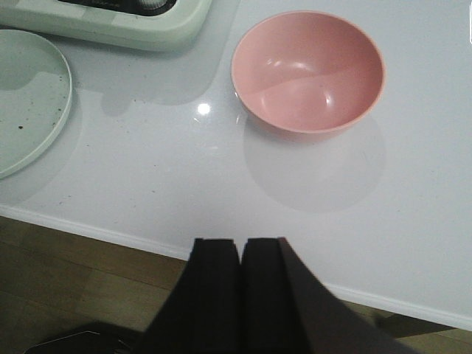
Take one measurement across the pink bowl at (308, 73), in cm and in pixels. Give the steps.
True size ≈ 13.5 cm
Opposite edges: (231, 64), (383, 80)
Size in the image = √((383 − 231)² + (80 − 64)²) = 153 px
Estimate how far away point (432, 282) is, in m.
0.299
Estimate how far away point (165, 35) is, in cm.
35.0
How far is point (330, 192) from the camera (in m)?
0.335
